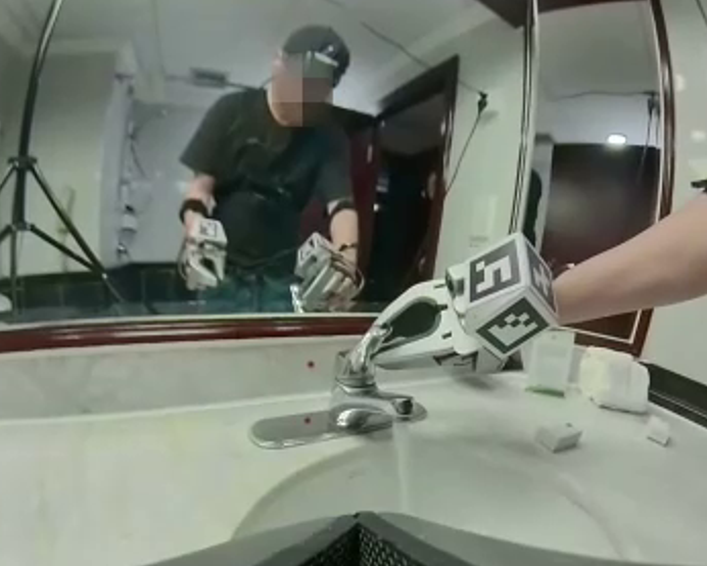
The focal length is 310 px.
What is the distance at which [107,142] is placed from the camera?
1378mm

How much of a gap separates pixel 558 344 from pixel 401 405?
1.611 ft

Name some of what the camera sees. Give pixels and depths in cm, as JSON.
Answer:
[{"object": "faucet", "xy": [346, 409], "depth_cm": 36.3}]

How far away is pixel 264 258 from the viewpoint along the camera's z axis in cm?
108.5

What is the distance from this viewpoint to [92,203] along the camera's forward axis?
134.6 cm

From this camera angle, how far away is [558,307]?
0.936 feet

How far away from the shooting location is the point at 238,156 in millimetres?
989

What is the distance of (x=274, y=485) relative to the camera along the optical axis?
0.862 ft

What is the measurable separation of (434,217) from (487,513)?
124.8 centimetres

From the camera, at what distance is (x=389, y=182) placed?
73.30 inches

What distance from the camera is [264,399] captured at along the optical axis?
433 millimetres

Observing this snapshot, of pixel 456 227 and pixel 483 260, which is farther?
pixel 456 227

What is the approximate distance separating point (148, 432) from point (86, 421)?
9.9cm

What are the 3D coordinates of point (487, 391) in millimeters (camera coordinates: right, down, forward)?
(274, 211, 565)

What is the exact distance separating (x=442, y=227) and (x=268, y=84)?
84.1cm

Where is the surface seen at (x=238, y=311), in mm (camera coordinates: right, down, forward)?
(-415, 93, 1074)

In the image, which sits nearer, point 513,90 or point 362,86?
point 513,90
